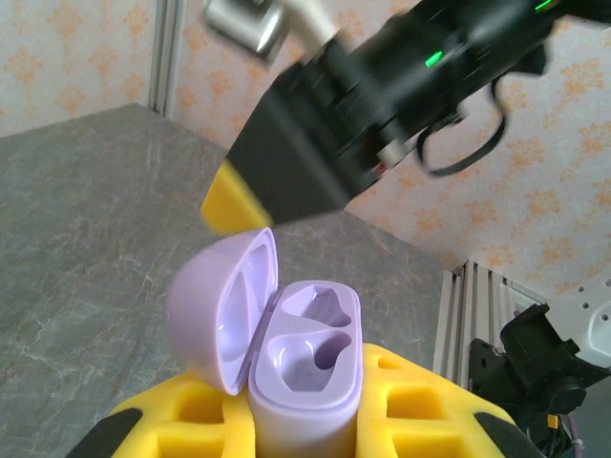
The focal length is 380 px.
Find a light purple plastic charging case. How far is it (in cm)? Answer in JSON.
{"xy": [291, 339], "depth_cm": 7.5}
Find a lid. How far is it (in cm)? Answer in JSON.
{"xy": [220, 293], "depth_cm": 6.2}
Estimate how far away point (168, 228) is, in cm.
52.5
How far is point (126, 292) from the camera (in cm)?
42.2
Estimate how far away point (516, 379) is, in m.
0.414
